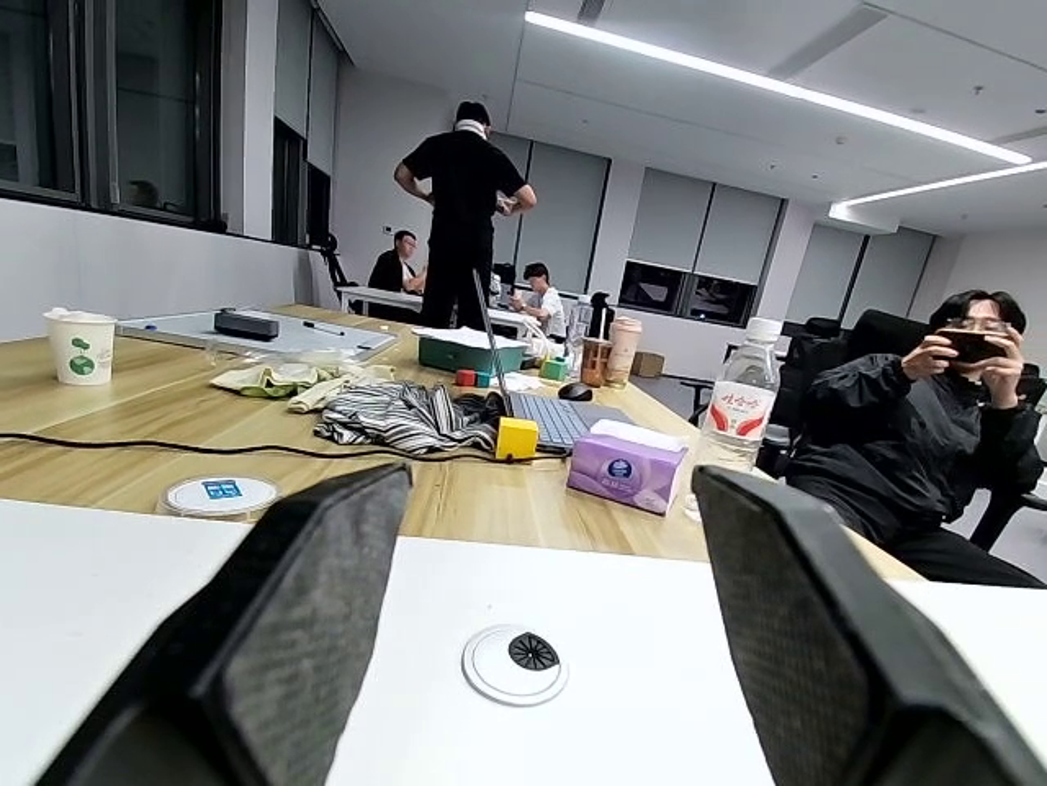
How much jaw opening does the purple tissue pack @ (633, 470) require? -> About 11.6 cm.
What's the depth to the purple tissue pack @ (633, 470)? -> About 55.8 cm.
